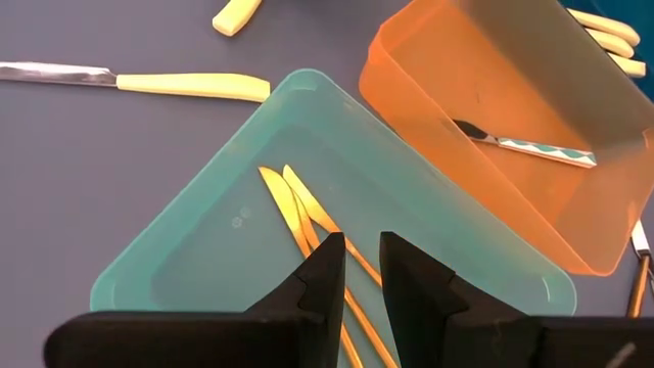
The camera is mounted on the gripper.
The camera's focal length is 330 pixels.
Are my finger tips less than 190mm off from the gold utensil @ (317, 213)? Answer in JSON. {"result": true}
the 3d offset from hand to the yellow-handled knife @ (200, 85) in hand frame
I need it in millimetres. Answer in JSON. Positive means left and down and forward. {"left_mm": 108, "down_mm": -43, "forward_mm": 162}
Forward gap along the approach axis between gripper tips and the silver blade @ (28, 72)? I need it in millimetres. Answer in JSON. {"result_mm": 139}
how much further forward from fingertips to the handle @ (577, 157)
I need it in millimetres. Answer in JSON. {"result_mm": 236}
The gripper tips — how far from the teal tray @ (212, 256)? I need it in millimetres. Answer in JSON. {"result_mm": 156}
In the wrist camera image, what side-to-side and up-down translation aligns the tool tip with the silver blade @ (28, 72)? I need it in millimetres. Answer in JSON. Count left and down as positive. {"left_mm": 216, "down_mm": -53}
